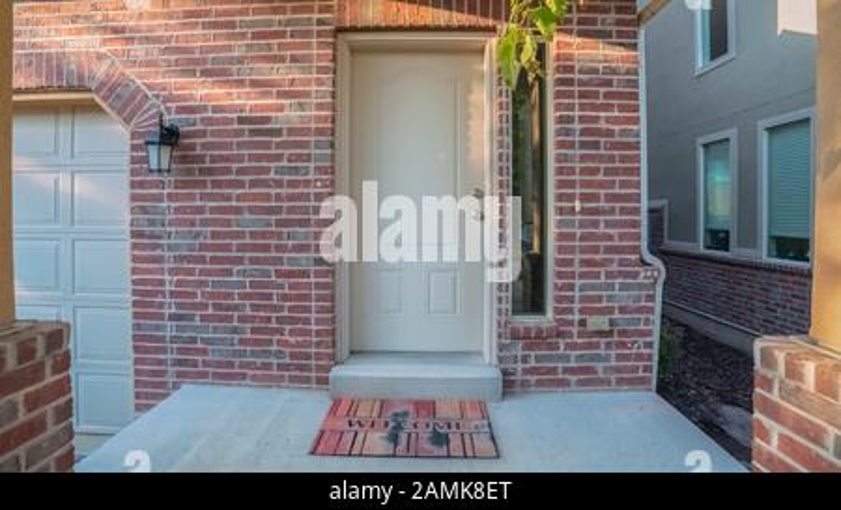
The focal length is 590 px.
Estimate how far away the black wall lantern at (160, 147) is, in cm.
336.1
